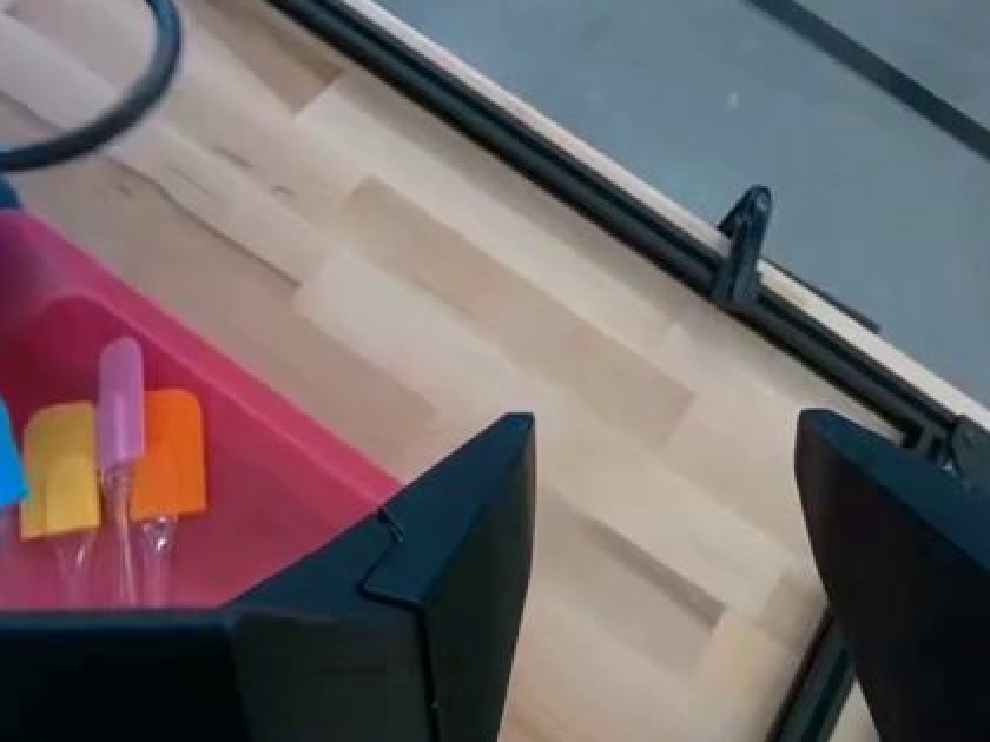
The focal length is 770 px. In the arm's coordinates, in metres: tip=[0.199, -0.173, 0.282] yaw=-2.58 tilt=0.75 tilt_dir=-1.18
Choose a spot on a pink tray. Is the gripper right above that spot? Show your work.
Pink tray: at (17, 305)
Going straight down, the gripper lands at: (539, 569)
Offset right in the image ≈ -0.256 m
Offset up in the image ≈ 0.114 m
Image right, in the arm's axes = (cos(yaw), sin(yaw)) = (cos(-2.58), sin(-2.58)) = (-0.846, -0.533)
Image up, in the arm's axes = (-sin(yaw), cos(yaw)) = (0.533, -0.846)
Move = offset right · image right + offset up · image up = -0.256 · (-0.846, -0.533) + 0.114 · (0.533, -0.846) = (0.277, 0.040) m
Target = tip + move = (0.199, -0.173) + (0.277, 0.040) = (0.476, -0.133) m
Length of the move = √(0.277² + 0.040²) = 0.280 m
Lined up (within 0.02 m)? 0.280 ≥ 0.02, so no
